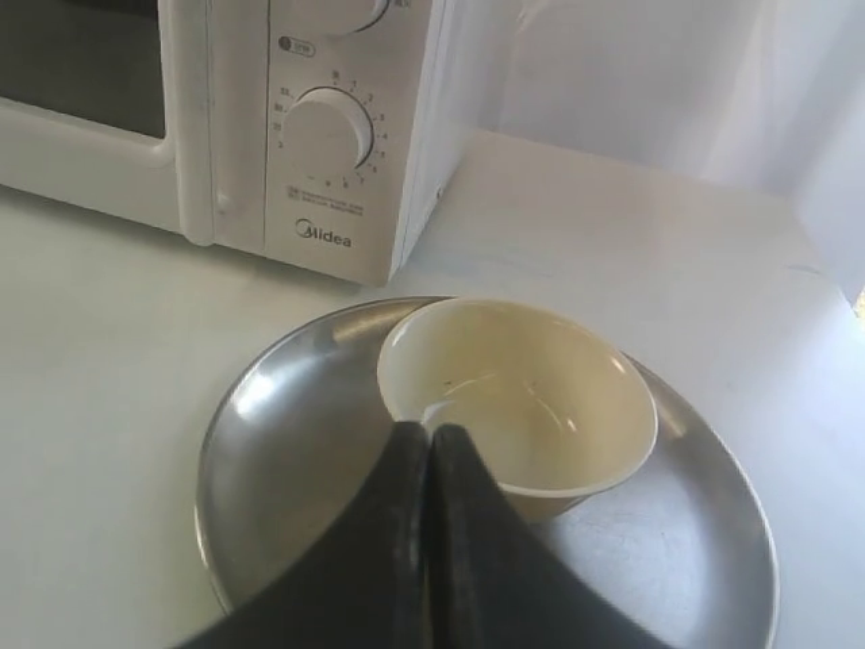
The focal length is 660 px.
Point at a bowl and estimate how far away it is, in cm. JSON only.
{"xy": [529, 392], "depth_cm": 36.2}
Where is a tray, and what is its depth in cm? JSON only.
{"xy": [296, 460], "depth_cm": 32.0}
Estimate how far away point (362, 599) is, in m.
0.07
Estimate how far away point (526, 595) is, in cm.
6.9
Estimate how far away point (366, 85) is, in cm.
34.8
